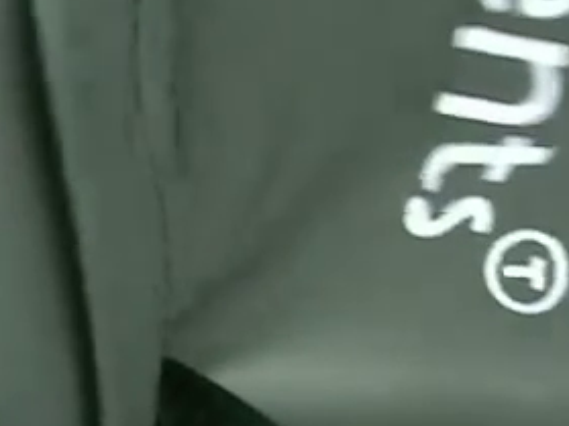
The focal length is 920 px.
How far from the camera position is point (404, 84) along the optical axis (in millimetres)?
121

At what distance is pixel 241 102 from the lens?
0.12 m

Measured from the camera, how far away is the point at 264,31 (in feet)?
0.38

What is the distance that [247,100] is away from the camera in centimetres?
11.9

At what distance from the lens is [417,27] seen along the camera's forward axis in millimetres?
118

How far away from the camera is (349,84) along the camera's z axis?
0.394 feet

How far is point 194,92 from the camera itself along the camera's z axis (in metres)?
0.12

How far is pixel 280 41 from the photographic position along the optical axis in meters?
0.12
